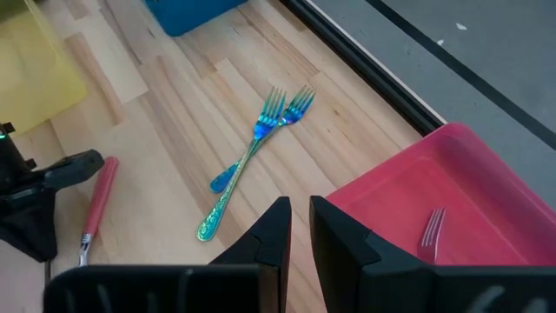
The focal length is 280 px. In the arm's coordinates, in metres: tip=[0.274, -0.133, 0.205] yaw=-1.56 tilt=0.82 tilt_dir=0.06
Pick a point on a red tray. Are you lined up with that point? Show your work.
Red tray: pixel (448, 173)
Going straight down, the gripper lands at: (297, 263)
Error right in the picture ~ 0.181 m
Error up in the picture ~ 0.098 m
Picture right, in the arm's axes = (cos(yaw), sin(yaw)) = (cos(-1.56), sin(-1.56)) = (0.011, -1.000)
Picture up, in the arm's axes = (-sin(yaw), cos(yaw)) = (1.000, 0.011)
Move = error right * picture right + error up * picture up = 0.181 * (0.011, -1.000) + 0.098 * (1.000, 0.011) = (0.100, -0.180) m
Goal = tip + move = (0.274, -0.133) + (0.100, -0.180) = (0.374, -0.313) m
Distance to move = sqrt(0.100**2 + (-0.180)**2) = 0.206 m
Lined up (within 0.02 m)? 0.206 >= 0.02, so no
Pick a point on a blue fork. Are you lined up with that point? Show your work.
Blue fork: pixel (271, 114)
Going straight down, the gripper lands at: (297, 263)
Error right in the picture ~ -0.028 m
Error up in the picture ~ 0.185 m
Picture right, in the arm's axes = (cos(yaw), sin(yaw)) = (cos(-1.56), sin(-1.56)) = (0.011, -1.000)
Picture up, in the arm's axes = (-sin(yaw), cos(yaw)) = (1.000, 0.011)
Move = error right * picture right + error up * picture up = -0.028 * (0.011, -1.000) + 0.185 * (1.000, 0.011) = (0.185, 0.030) m
Goal = tip + move = (0.274, -0.133) + (0.185, 0.030) = (0.459, -0.103) m
Distance to move = sqrt(0.185**2 + 0.030**2) = 0.187 m
Lined up (within 0.02 m)? 0.187 >= 0.02, so no
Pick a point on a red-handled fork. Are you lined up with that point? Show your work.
Red-handled fork: pixel (102, 186)
Going straight down, the gripper lands at: (297, 263)
Error right in the picture ~ -0.232 m
Error up in the picture ~ 0.088 m
Picture right, in the arm's axes = (cos(yaw), sin(yaw)) = (cos(-1.56), sin(-1.56)) = (0.011, -1.000)
Picture up, in the arm's axes = (-sin(yaw), cos(yaw)) = (1.000, 0.011)
Move = error right * picture right + error up * picture up = -0.232 * (0.011, -1.000) + 0.088 * (1.000, 0.011) = (0.085, 0.233) m
Goal = tip + move = (0.274, -0.133) + (0.085, 0.233) = (0.359, 0.100) m
Distance to move = sqrt(0.085**2 + 0.233**2) = 0.248 m
Lined up (within 0.02 m)? 0.248 >= 0.02, so no
